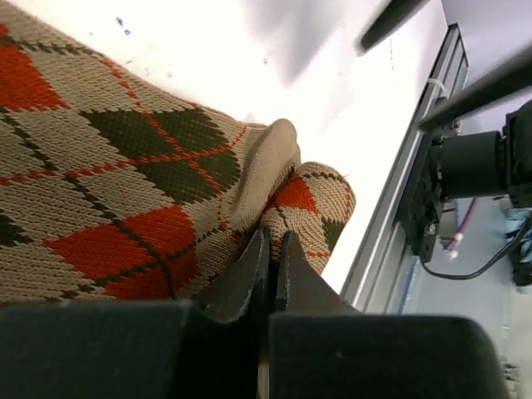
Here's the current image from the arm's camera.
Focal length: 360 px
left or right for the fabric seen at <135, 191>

left

